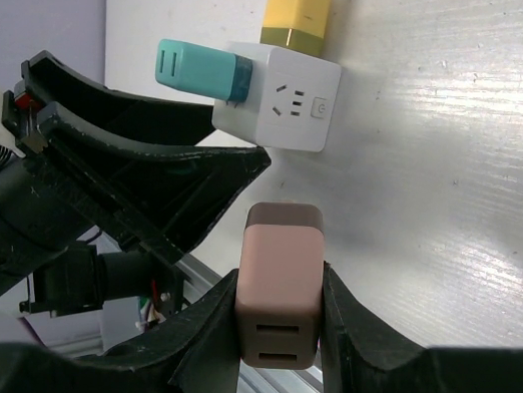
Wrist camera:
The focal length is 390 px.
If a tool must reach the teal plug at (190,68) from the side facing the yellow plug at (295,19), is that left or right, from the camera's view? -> right
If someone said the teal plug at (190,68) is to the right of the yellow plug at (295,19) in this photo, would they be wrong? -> yes
